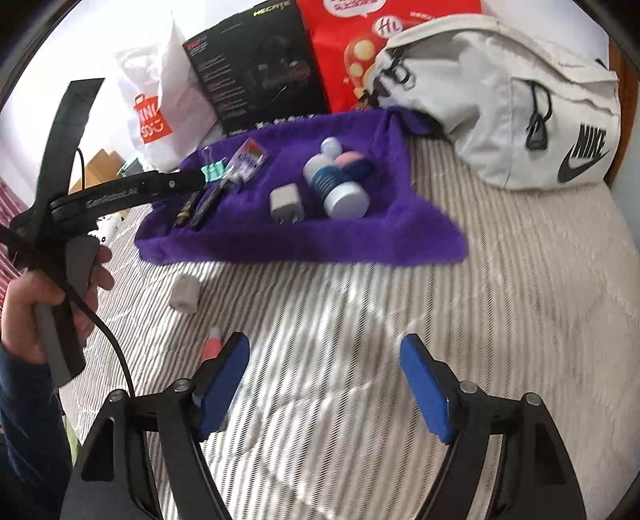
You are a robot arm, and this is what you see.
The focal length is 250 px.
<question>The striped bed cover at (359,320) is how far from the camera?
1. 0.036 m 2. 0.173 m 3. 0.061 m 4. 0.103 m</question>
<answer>2</answer>
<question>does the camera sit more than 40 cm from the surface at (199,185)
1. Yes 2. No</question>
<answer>2</answer>
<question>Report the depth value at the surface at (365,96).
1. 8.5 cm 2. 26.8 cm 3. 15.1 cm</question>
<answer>2</answer>
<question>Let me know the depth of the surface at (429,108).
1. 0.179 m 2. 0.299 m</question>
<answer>1</answer>
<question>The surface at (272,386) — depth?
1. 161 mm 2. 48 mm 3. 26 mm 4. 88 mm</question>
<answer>1</answer>
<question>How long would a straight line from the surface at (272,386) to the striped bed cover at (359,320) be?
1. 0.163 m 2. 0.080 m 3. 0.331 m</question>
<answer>2</answer>
